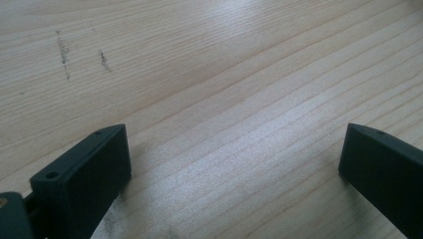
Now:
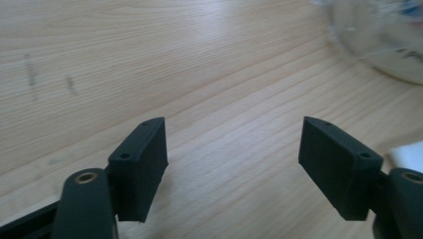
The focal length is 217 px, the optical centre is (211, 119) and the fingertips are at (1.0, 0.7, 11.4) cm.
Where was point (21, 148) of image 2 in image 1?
[56, 131]
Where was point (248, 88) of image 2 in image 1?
[310, 55]
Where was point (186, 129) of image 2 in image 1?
[239, 106]
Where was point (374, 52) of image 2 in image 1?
out of view
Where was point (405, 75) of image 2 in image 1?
out of view
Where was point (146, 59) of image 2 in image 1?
[184, 28]
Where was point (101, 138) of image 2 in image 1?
[140, 119]
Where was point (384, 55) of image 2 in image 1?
out of view
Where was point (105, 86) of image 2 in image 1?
[141, 60]
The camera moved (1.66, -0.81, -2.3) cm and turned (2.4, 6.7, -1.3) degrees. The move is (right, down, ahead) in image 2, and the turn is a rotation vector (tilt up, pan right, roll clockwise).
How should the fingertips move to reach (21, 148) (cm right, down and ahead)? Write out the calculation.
Same point in image 1: (56, 131)
Lens distortion: small, but the shift is too small to rely on once the turn is undone
Depth: about 12.1 cm
Right of the camera = (x - centre x) * depth / focal length = (21 - 211) * 12.1 / 217 = -10.6 cm
Down from the camera = (y - centre y) * depth / focal length = (148 - 119) * 12.1 / 217 = 1.6 cm
Offset = (right, down, depth) - fingertips = (-10.6, 1.6, 12.1) - (1.0, 0.7, 11.4) = (-11.6, 0.9, 0.7) cm
Would the fingertips close on that exact spot? no
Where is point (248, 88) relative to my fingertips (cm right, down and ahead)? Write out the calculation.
Same point in image 1: (310, 55)
Lens distortion: small
Corrected for the turn = (310, 55) rotated by (-2.4, -6.7, 1.3) degrees = (281, 69)
Shift in x = 281 - 248 = 33 px
Pixels from centre = 281 - 211 = 70 px
Depth = (focal length * move right - pixels from centre * move ahead) / shift = (217 * 1.66 - 70 * (-2.3)) / 33 = (360.22 - (-161)) / 33 = 521.22 / 33 = 15.8 cm
Right of the camera = (x - centre x) * depth / focal length = (248 - 211) * 15.8 / 217 = 2.7 cm
Down from the camera = (y - centre y) * depth / focal length = (88 - 119) * 15.8 / 217 = -2.3 cm
Offset = (right, down, depth) - fingertips = (2.7, -2.3, 15.8) - (1.0, 0.7, 11.4) = (1.7, -3.0, 4.4) cm
Would the fingertips close on that exact spot? no
